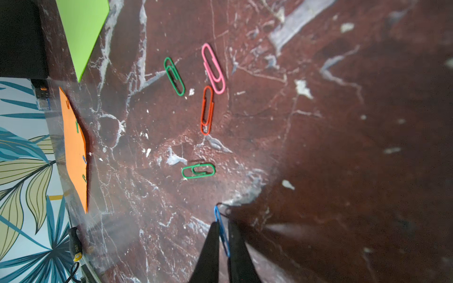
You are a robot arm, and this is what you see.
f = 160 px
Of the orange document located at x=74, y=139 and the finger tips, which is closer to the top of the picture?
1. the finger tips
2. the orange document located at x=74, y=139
2
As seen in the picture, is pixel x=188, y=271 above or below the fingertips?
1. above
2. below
2
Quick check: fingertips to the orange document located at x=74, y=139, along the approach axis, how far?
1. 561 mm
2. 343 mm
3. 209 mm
3
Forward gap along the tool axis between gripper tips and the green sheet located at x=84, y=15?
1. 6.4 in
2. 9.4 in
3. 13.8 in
1
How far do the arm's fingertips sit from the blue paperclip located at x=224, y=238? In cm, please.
1.4 cm.
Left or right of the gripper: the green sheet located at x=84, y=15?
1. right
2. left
2
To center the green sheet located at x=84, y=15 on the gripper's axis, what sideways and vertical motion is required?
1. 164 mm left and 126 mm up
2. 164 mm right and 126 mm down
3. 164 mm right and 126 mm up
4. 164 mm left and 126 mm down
1
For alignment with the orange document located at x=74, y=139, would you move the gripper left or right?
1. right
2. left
2
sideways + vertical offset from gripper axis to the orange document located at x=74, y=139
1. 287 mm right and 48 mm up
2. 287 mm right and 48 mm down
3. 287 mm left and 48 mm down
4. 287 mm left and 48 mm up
3
